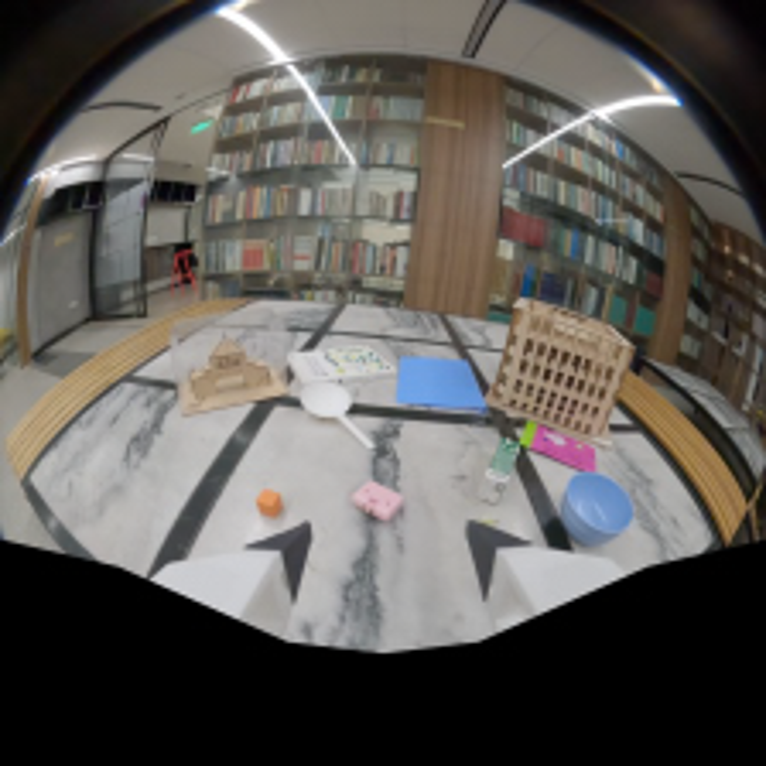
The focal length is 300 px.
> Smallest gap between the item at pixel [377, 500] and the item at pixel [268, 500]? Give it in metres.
0.106 m
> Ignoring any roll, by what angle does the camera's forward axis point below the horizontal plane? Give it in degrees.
26°
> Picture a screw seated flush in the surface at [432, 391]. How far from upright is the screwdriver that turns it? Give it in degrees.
1°
